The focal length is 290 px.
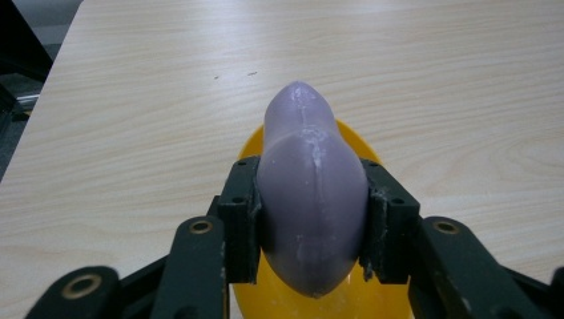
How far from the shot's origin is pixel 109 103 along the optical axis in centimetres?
24.3

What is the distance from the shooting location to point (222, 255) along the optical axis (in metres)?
0.060

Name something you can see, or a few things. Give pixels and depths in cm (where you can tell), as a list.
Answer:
- glossy yellow bowl (359, 146)
- eggplant (306, 193): 7.1 cm

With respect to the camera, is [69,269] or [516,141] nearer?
[69,269]

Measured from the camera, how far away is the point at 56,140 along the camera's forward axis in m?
0.218

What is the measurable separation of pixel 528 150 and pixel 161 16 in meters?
0.381

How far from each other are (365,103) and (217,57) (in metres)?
0.149

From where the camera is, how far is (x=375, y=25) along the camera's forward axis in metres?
0.330

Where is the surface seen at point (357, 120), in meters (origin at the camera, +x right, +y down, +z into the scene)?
(0.062, -0.033, 0.238)

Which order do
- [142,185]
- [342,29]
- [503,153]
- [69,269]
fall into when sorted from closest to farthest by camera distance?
[69,269], [142,185], [503,153], [342,29]

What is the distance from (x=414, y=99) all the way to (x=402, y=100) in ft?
0.039

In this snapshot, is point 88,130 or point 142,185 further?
point 88,130

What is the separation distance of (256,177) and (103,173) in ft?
0.534

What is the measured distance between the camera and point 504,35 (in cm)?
32.6

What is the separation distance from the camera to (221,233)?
0.220ft

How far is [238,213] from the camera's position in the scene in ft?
0.240

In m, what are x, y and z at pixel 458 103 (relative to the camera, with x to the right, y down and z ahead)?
(0.156, -0.050, 0.254)

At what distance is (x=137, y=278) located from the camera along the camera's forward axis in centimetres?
6.3
